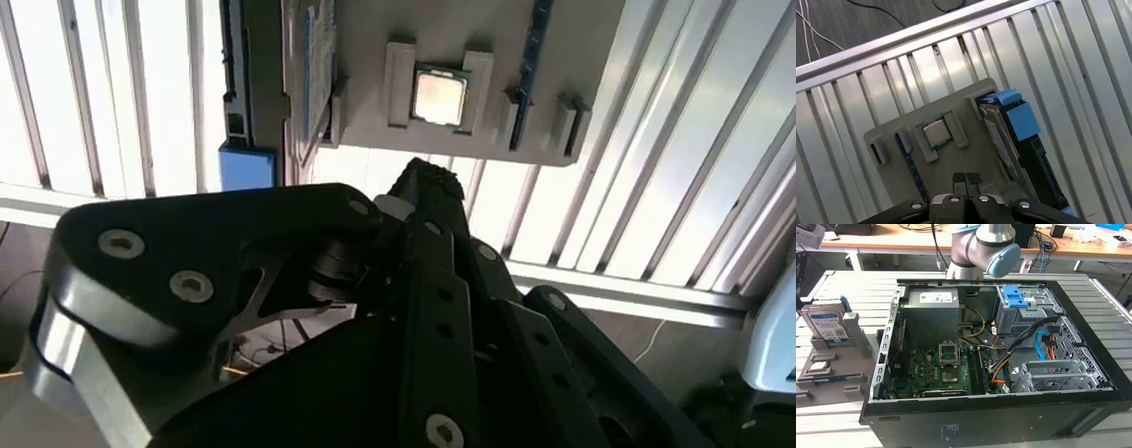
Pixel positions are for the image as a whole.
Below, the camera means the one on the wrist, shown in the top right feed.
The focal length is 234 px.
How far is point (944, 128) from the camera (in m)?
0.331
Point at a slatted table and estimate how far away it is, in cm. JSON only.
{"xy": [1093, 55], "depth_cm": 35.4}
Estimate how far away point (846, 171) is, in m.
0.342
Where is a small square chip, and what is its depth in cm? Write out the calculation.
Position in the image: (937, 133)
Opposite edges: (932, 122), (942, 143)
Apparent size = √((942 − 932)² + (143 − 122)²) = 23 px
Real size ≈ 3.3 cm
Distance from the camera = focal length × real size / apparent size = 234 × 3.3 / 23 = 33.6 cm
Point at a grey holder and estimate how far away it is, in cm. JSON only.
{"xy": [951, 106], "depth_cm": 33.5}
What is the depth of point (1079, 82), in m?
0.353
